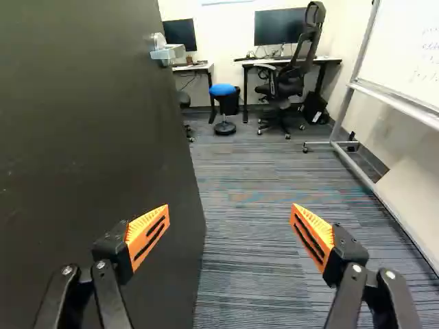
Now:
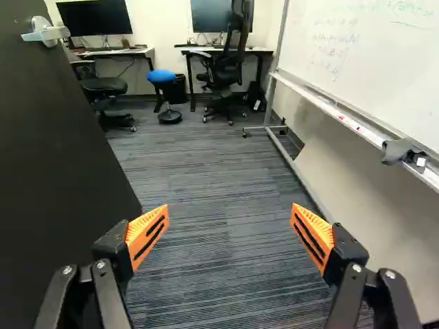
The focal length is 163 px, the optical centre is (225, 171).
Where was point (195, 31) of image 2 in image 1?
[256, 44]
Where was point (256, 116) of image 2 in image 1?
[314, 129]
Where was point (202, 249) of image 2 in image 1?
[271, 281]
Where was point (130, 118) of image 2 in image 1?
[188, 129]
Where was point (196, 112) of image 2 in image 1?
[249, 123]
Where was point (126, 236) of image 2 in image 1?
on the gripper
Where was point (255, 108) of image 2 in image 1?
[314, 120]
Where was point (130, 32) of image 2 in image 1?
[195, 49]
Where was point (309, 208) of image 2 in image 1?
[400, 247]
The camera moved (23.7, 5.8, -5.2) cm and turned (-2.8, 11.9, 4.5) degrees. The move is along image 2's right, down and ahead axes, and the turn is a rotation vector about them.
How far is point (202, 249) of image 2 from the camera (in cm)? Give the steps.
Match in image 1: (271, 281)
Lens distortion: small
Without the rotation = (271, 281) rotated by (2.8, -11.9, -4.5) degrees = (243, 263)
Disparity in x = 243 − 202 = 41 px
Pixels from centre = 243 − 225 = 18 px
Depth = (focal length × move right − pixels from centre × move ahead) / disparity = (163 × 23.7 − 18 × (-5.2)) / 41 = (3863.1 − (-93.6)) / 41 = 3956.7 / 41 = 96.5 cm
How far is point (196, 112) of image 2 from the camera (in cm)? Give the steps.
Match in image 1: (249, 123)
Lens distortion: small
Without the rotation = (249, 123) rotated by (2.8, -11.9, -4.5) degrees = (211, 114)
Disparity in x = 211 − 196 = 15 px
Pixels from centre = 211 − 225 = -14 px
Depth = (focal length × move right − pixels from centre × move ahead) / disparity = (163 × 23.7 − (-14) × (-5.2)) / 15 = (3863.1 − 72.8) / 15 = 3790.3 / 15 = 252.7 cm
